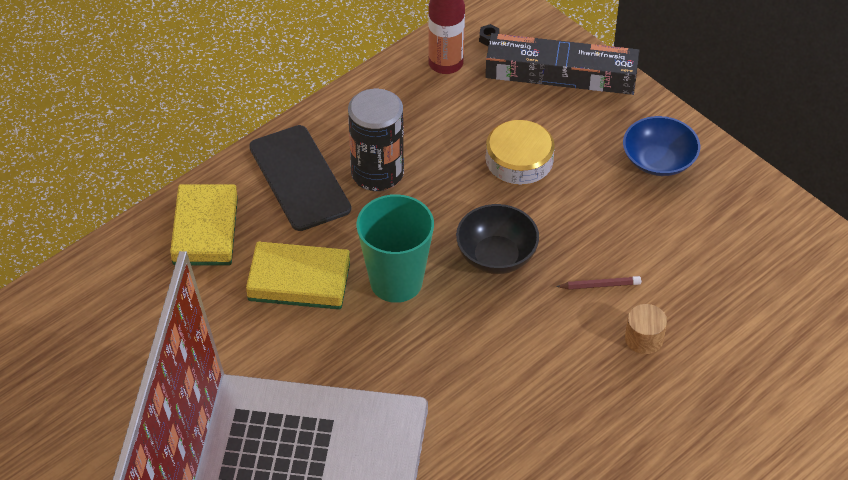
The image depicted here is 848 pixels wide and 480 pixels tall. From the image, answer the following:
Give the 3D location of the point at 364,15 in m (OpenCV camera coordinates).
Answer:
(-0.124, -0.466, 3.681)

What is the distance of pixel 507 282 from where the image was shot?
6.910ft

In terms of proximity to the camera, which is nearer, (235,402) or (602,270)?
(235,402)

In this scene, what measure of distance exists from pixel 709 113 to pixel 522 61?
0.529m

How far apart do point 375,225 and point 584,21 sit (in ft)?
5.591

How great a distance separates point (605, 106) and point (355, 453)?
619 millimetres

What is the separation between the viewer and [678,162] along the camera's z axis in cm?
222.2

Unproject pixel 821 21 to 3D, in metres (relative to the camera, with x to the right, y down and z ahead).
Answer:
(0.540, -0.297, 2.409)

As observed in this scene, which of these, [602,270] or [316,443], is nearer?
[316,443]

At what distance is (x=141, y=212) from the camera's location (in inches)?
85.63

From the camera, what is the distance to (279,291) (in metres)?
2.067

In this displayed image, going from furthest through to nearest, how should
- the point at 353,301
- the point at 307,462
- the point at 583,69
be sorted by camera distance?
1. the point at 583,69
2. the point at 353,301
3. the point at 307,462

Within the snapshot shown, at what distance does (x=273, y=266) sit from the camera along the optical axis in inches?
82.25

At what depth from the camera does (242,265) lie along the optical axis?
2.122 meters

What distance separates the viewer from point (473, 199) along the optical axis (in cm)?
218.9

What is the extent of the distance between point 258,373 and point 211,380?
0.080m

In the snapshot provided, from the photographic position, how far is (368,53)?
361.0 cm

